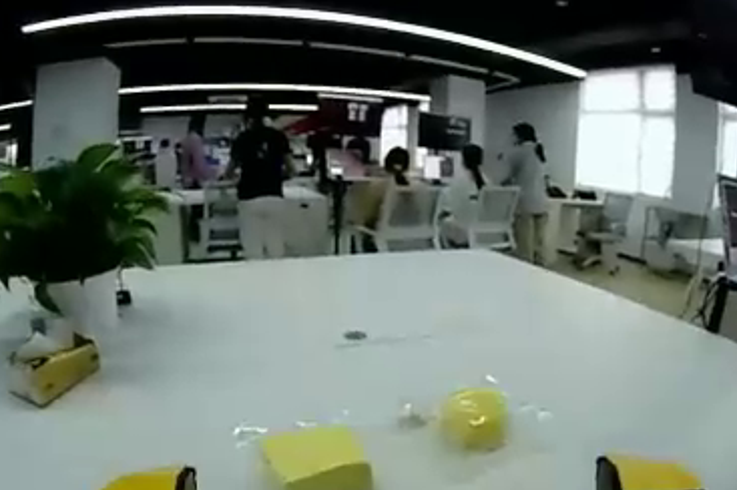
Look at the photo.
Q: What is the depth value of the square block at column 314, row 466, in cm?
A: Approx. 33 cm.
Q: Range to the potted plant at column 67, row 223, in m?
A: Approx. 0.47 m.
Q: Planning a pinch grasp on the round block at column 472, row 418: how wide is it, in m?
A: Approx. 0.07 m.
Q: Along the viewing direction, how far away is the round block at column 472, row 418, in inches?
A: Approx. 17 in.
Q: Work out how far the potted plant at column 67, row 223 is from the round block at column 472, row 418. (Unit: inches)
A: Approx. 23 in.
